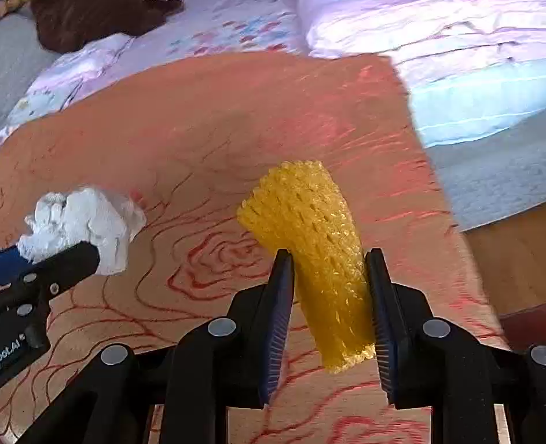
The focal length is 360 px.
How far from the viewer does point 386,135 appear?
27.6 cm

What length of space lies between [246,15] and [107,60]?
0.537m

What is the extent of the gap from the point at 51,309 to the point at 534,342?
0.463m

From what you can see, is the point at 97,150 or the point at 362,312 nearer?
the point at 362,312

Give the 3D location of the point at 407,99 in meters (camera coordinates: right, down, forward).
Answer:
(0.137, -0.125, 0.333)

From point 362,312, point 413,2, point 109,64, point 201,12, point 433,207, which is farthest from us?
point 201,12

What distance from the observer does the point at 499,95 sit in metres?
0.656

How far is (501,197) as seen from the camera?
76.3 centimetres

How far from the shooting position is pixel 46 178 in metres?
0.350

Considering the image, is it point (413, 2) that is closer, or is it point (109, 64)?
point (413, 2)

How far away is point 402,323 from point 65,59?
1.507 meters

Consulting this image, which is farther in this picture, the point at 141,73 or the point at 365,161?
the point at 141,73

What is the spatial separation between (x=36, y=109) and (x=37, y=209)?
1117 millimetres

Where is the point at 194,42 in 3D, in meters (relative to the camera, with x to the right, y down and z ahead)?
(-0.274, -0.568, 1.036)

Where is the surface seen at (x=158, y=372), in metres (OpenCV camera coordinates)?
(-0.028, 0.036, 0.076)

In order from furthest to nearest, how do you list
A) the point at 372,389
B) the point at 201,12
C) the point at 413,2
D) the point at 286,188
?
the point at 201,12
the point at 413,2
the point at 372,389
the point at 286,188

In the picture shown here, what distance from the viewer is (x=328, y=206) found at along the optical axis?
0.397ft

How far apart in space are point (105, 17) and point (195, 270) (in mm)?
1545

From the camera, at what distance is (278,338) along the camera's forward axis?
0.089m

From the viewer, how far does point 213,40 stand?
99.5 cm

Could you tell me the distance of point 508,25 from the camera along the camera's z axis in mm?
577

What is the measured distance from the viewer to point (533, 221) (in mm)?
807

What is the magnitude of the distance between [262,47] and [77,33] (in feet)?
3.158
